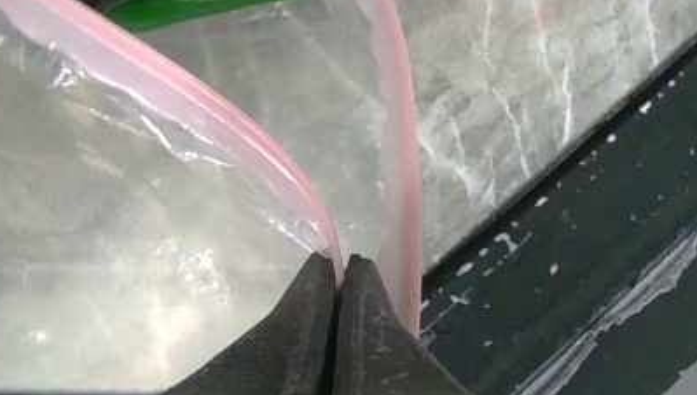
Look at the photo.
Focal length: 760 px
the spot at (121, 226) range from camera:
0.262 meters
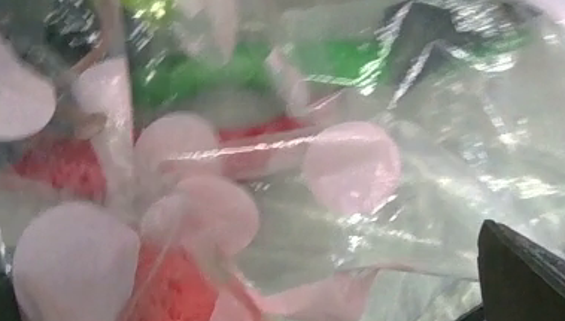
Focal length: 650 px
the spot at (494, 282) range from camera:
0.135 meters
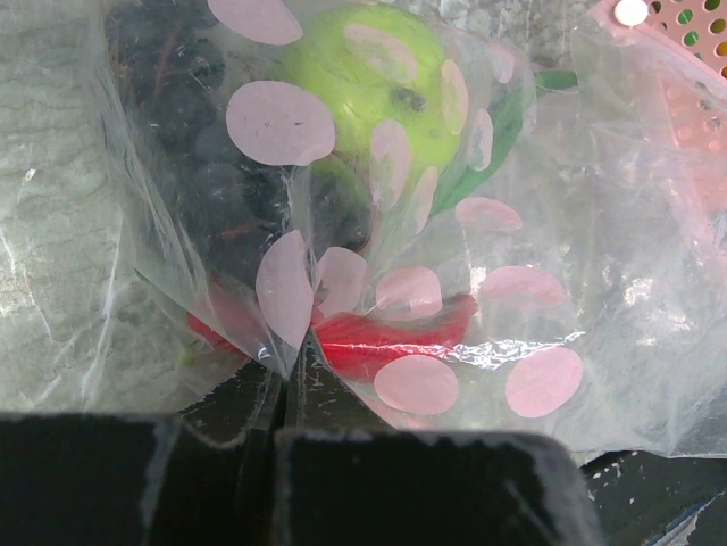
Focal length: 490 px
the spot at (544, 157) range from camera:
0.293 meters
